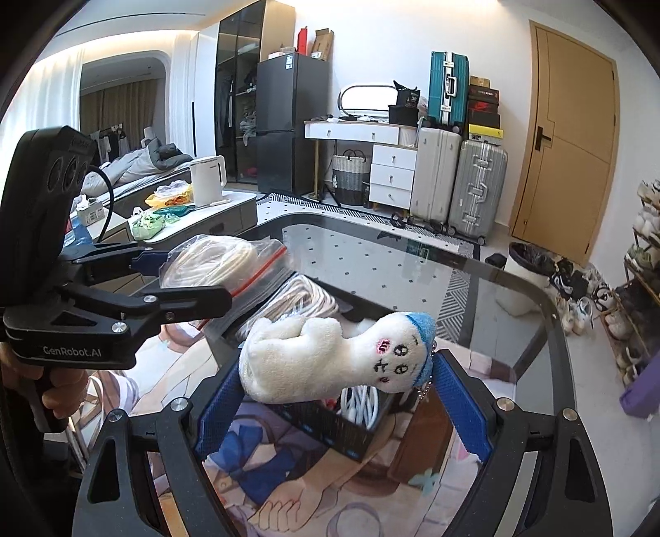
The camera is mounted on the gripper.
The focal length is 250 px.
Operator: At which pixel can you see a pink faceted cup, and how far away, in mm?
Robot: I can't spot any pink faceted cup.
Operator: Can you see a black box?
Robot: Yes.
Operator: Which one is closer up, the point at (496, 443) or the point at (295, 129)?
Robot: The point at (496, 443).
